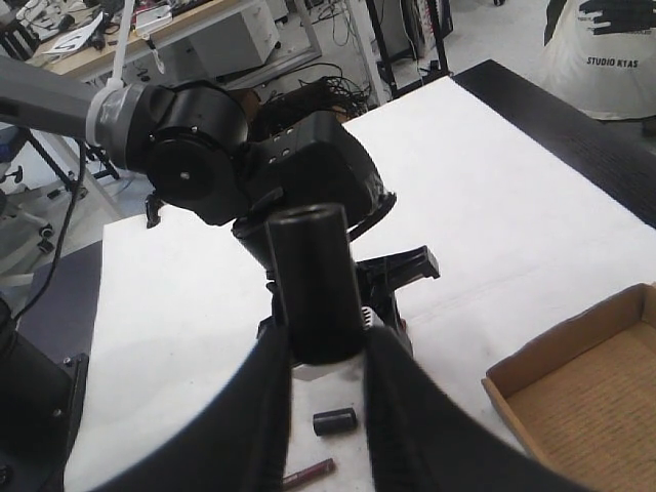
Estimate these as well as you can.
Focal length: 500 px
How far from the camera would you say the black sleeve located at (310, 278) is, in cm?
Close to 11.3 cm.

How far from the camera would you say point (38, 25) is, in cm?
Close to 213.0 cm.

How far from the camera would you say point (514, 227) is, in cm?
Close to 52.3 cm.

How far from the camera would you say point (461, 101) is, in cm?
Close to 73.1 cm.

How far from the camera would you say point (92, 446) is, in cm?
Close to 49.6 cm.

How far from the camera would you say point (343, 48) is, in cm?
Close to 291.2 cm.

